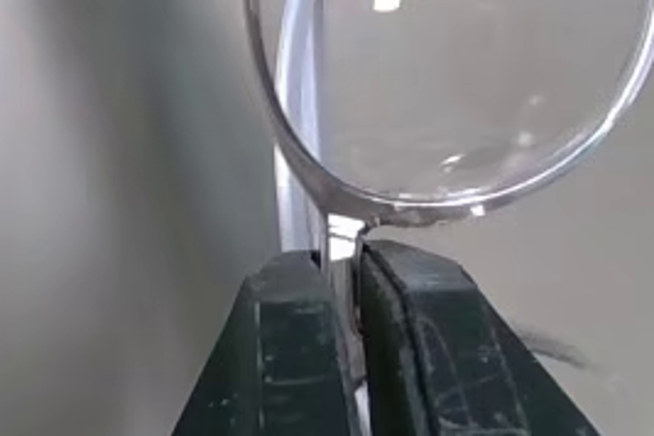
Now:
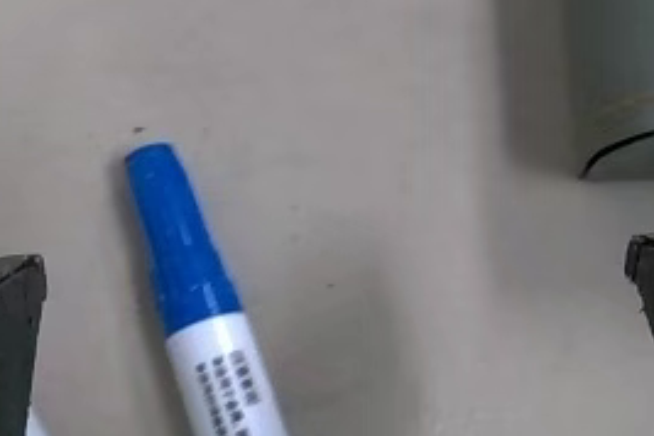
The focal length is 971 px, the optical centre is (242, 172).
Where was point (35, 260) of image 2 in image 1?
on the gripper
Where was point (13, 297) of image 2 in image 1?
on the gripper
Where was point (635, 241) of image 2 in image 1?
on the gripper
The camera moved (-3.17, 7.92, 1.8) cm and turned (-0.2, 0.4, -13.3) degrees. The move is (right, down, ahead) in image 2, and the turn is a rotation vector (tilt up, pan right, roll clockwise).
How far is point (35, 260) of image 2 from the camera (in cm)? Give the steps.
Match in image 1: it moves with the camera, so can't triangulate
Depth by eye: about 10.6 cm
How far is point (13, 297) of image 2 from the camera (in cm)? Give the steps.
Match in image 1: it moves with the camera, so can't triangulate
Depth by eye: about 9.5 cm
